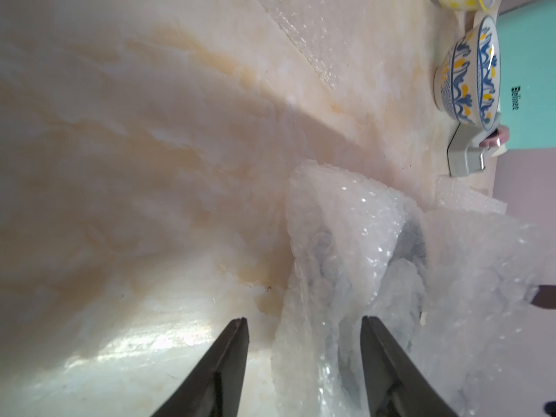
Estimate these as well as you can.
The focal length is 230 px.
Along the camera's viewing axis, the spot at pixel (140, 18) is 103 mm out.
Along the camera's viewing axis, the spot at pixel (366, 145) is 206 mm out.
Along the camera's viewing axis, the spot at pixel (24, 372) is 96 mm out.
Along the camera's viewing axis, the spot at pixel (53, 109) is 92 mm out.
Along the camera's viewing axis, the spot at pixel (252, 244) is 146 mm out.
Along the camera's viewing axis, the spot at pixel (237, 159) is 134 mm out.
